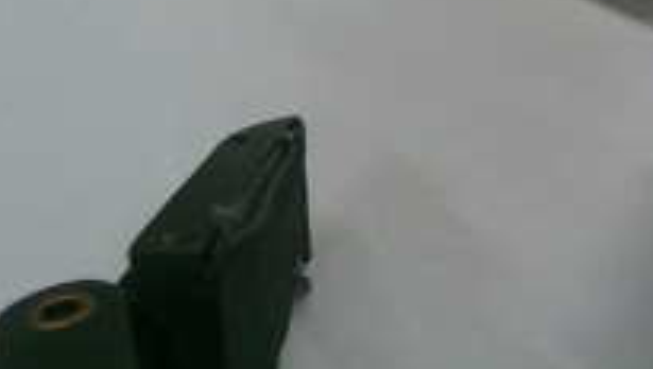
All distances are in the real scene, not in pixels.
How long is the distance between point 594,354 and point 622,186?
0.090 feet

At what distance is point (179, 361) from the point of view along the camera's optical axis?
0.228 ft

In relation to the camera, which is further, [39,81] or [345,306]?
[39,81]

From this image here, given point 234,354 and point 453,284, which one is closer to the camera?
point 234,354

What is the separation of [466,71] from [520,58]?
0.033 feet

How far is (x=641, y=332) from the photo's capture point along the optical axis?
96 millimetres

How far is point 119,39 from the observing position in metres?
0.14

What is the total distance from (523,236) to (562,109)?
0.02 meters

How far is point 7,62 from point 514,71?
9.2cm

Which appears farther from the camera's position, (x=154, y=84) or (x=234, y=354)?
(x=154, y=84)

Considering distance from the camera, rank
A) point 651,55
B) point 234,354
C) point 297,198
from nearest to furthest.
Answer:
point 234,354 < point 297,198 < point 651,55

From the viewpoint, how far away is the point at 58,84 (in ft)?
0.44

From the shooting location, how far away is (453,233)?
107 millimetres

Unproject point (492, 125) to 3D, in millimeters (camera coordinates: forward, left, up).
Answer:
(114, -28, 10)

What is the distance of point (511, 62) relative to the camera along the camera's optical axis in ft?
0.39

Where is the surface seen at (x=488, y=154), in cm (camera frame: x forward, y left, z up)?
(11.2, -2.7, 0.5)

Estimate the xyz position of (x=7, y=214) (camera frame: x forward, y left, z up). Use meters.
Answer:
(0.123, 0.050, -0.004)

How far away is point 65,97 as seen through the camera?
13.2 cm

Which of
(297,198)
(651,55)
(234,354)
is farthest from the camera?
(651,55)

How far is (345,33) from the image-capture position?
0.13 meters

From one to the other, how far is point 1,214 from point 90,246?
0.02 meters

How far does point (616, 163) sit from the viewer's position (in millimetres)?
107
